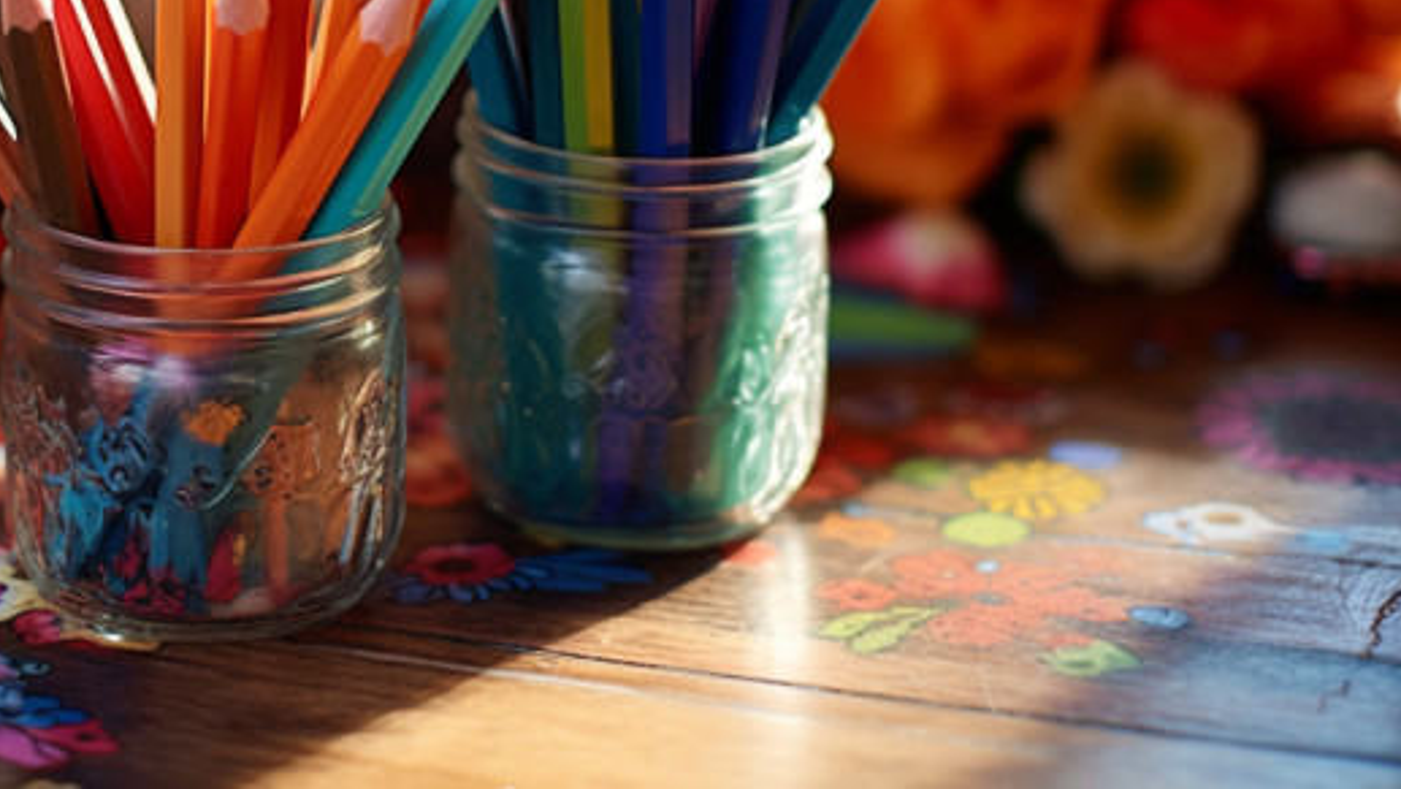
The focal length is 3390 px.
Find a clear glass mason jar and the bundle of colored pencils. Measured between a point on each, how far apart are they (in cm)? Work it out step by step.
Clear glass mason jar: at (204, 429), depth ≈ 64.4 cm
Bundle of colored pencils: at (220, 33), depth ≈ 63.5 cm
Gap across the image ≈ 7.5 cm
Depth gap = 64.4 - 63.5 = 0.9 cm
Total distance = √(gap across the image² + depth gap²) = √(7.5² + 0.9²) = 7.6 cm
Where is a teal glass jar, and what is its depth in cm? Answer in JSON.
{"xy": [638, 334], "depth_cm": 68.4}
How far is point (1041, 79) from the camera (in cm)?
84.3
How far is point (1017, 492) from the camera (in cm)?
72.3
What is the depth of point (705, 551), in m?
0.70
